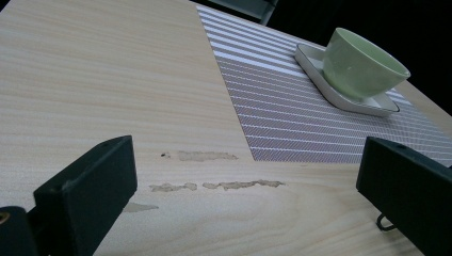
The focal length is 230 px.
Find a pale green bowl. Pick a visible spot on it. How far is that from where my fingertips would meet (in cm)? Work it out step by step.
Where the fingertips would meet: at (245, 143), depth: about 11.4 cm
Pale green bowl: at (362, 72), depth: about 30.1 cm
Forward = object depth - fingertip depth = 30.1 - 11.4 = 18.7 cm
Right of the fingertips: about 17.0 cm
Down from the fingertips: about -8.1 cm
Distance = sqrt(forward^2 + right^2 + down^2) = sqrt(18.7^2 + 17.0^2 + (-8.1)^2) = 26.5 cm
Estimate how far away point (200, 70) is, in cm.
24.3
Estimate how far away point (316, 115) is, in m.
0.27
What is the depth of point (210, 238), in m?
0.13
